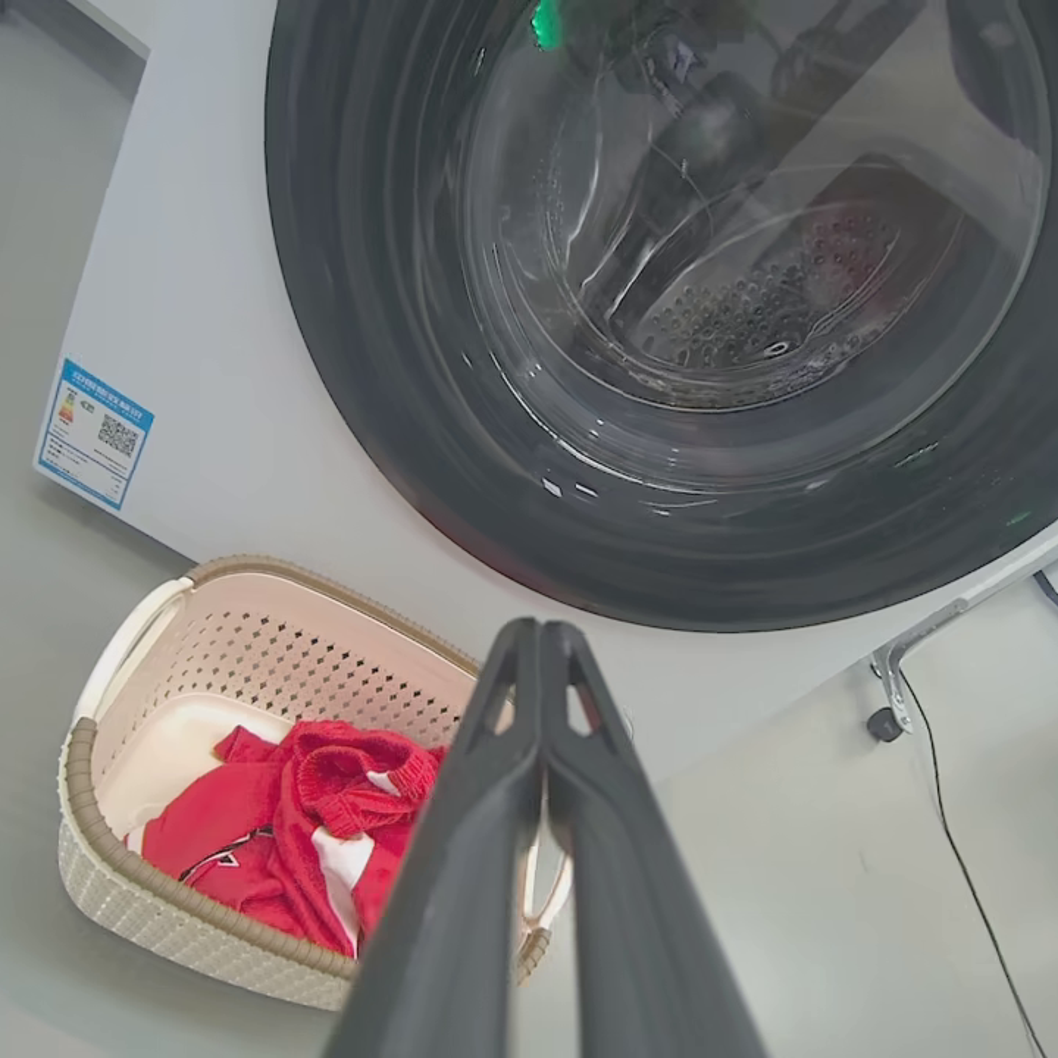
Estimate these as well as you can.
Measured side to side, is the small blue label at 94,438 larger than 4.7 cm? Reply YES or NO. YES
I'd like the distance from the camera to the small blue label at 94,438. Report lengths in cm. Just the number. 48.2
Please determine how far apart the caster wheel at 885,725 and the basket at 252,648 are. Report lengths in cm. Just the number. 102.2
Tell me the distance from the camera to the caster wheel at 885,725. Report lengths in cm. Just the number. 114.0
